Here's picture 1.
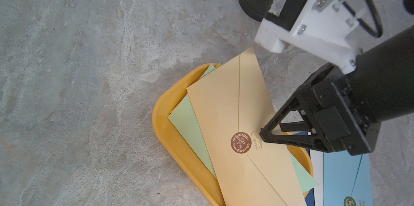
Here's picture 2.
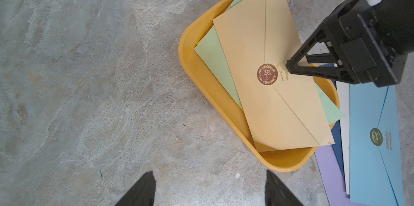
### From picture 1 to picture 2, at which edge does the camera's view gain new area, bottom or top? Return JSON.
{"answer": "bottom"}

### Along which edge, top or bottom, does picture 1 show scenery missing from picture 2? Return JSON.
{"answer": "top"}

